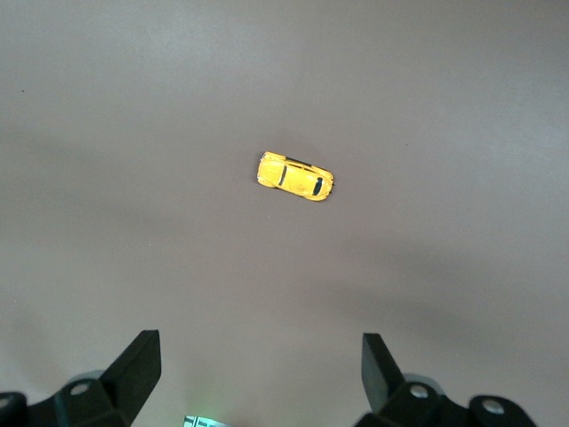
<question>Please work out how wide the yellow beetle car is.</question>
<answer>0.045 metres.</answer>
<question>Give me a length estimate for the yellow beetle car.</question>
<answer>0.107 metres.</answer>
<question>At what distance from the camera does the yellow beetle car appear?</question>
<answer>0.468 metres.</answer>
